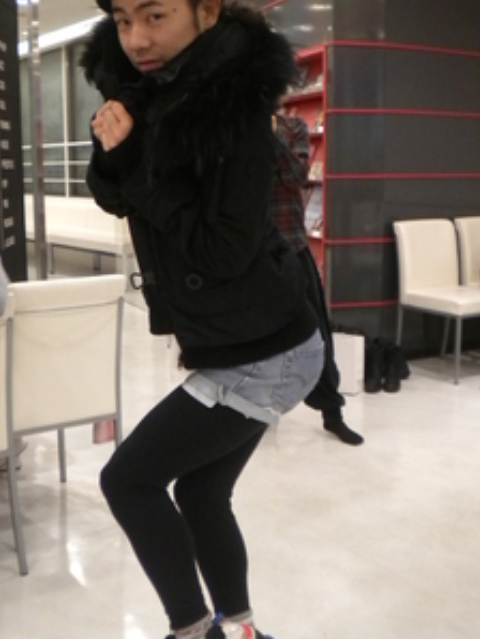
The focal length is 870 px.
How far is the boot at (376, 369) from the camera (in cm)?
485.7
